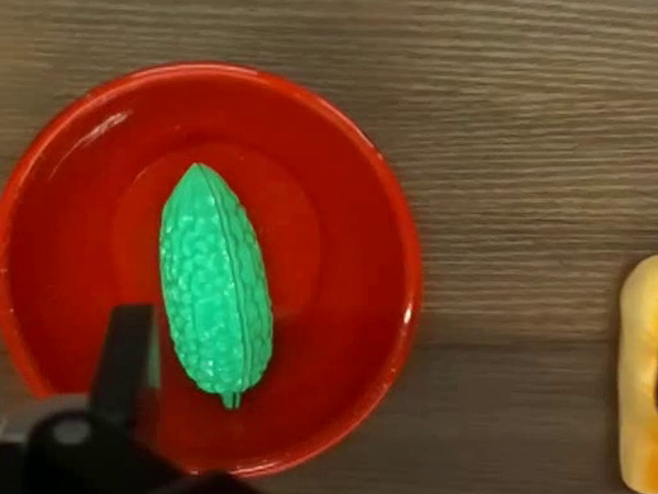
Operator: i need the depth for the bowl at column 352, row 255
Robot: 37.2 cm, roughly.
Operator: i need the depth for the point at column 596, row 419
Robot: 40.8 cm, roughly.
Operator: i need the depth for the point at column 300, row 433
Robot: 35.6 cm, roughly.
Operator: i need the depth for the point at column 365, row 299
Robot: 37.1 cm, roughly.
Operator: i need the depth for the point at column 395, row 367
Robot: 34.3 cm, roughly.
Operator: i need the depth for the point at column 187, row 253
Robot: 34.8 cm, roughly.
